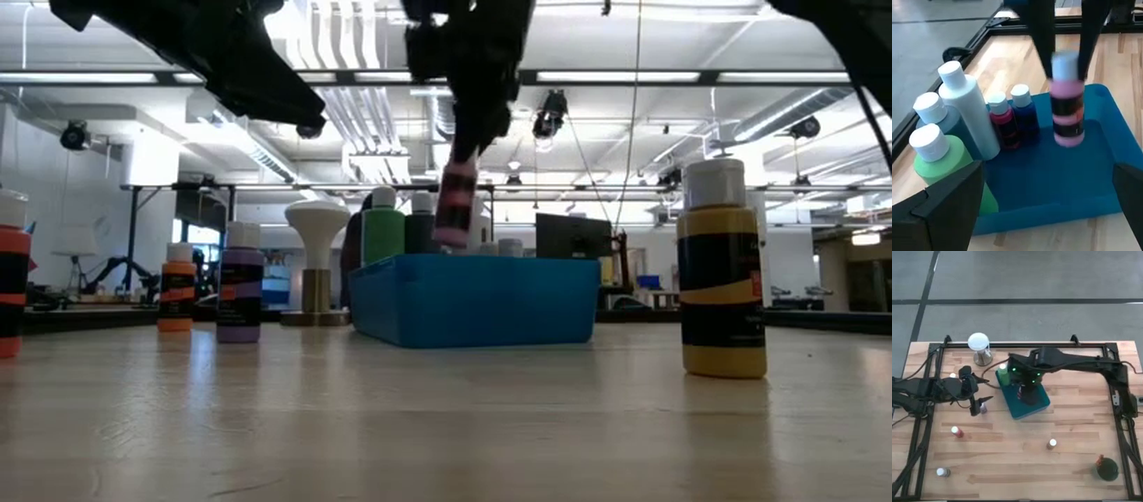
gripper-closest of the small red bottle @ (1003, 122) and the pink paint bottle @ (1066, 107): pink paint bottle
